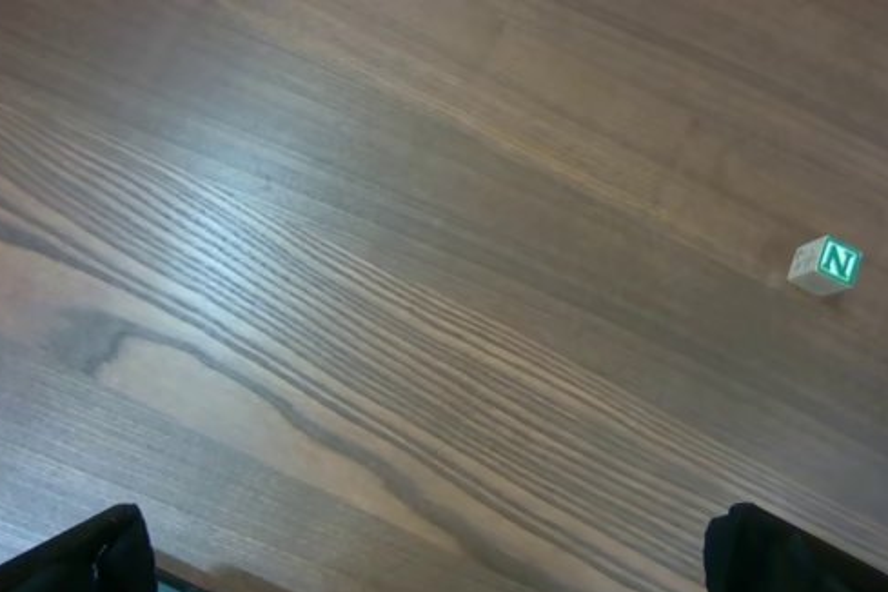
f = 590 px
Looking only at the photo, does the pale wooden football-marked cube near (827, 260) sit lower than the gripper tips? no
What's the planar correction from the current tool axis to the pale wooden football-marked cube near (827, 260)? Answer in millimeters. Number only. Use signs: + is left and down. [-273, 66]
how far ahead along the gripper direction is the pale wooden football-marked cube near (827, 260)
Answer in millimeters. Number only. 321
